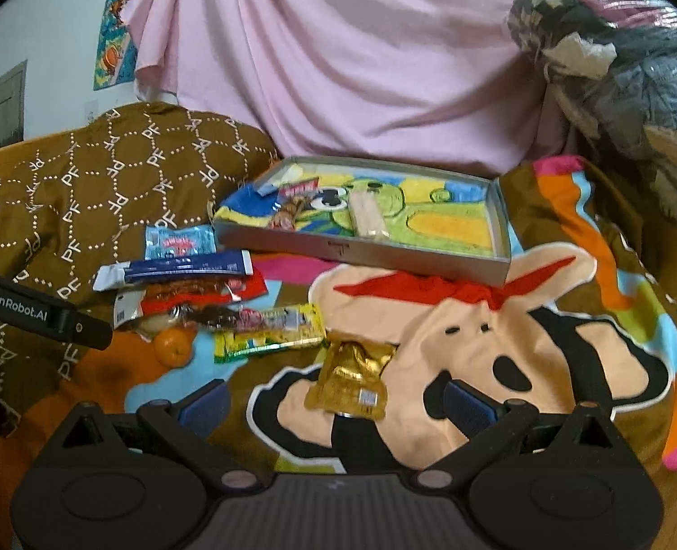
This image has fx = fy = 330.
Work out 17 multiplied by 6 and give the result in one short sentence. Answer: 17 multiplied by 6 is 102.
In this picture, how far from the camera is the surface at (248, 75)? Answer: 0.543 meters
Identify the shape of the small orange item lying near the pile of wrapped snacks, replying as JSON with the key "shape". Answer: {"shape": "round"}
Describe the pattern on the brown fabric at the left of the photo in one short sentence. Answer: It has white lettering and dotted white lines on a brown background.
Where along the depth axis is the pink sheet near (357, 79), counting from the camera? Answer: 0.557 meters
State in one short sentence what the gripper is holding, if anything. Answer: The gripper isn't holding anything.
